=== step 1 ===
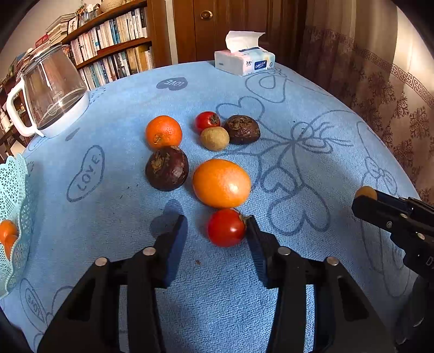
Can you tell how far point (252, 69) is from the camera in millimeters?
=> 313 millimetres
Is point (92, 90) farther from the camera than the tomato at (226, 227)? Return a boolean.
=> true
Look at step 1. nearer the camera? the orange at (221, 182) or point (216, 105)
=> the orange at (221, 182)
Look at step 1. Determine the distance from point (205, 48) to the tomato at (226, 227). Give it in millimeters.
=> 1132 millimetres
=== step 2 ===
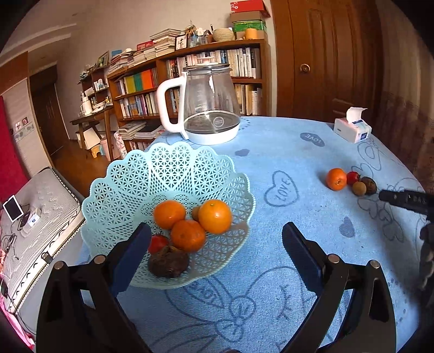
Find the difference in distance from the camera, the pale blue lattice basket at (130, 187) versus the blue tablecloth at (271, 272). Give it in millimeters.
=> 83 millimetres
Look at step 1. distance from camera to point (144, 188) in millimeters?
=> 147 millimetres
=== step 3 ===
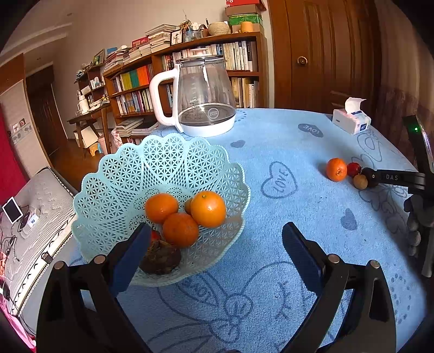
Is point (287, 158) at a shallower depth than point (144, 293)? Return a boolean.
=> false
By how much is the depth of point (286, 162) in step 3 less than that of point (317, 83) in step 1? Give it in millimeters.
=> 377 millimetres
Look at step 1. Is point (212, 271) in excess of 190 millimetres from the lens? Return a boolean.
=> false
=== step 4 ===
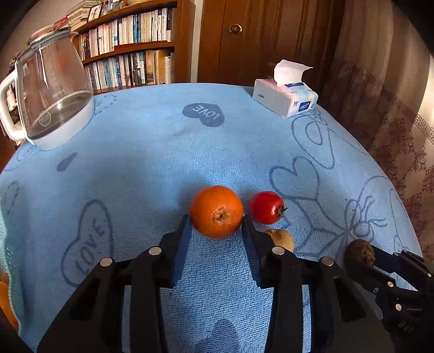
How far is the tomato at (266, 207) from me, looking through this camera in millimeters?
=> 124 millimetres
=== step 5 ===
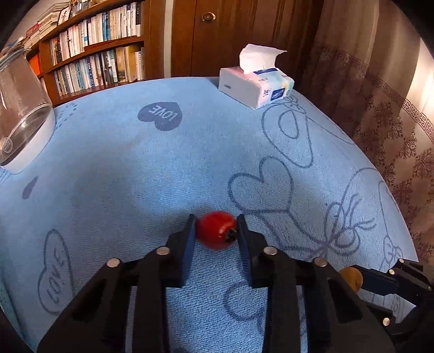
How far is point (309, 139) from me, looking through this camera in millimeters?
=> 218 millimetres
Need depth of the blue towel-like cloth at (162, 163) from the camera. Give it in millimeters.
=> 160 millimetres
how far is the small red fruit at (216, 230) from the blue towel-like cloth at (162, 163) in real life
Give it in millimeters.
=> 90 millimetres
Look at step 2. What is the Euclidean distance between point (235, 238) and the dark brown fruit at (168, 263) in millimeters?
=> 69 millimetres
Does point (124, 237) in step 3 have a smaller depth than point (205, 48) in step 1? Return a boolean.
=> true
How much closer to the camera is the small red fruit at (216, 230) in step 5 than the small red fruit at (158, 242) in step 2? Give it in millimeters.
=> 64 millimetres
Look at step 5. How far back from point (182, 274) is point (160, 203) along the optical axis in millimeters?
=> 66 millimetres
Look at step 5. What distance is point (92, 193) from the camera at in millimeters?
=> 127 millimetres
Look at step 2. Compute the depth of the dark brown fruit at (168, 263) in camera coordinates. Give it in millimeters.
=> 134 millimetres
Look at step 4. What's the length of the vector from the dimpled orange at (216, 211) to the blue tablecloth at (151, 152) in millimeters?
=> 113 millimetres
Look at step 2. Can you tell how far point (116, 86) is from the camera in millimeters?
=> 1430 millimetres
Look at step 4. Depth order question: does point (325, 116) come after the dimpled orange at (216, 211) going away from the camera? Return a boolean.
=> true
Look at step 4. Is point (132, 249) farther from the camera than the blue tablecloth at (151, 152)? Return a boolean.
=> false
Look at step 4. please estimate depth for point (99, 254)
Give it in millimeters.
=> 99 millimetres
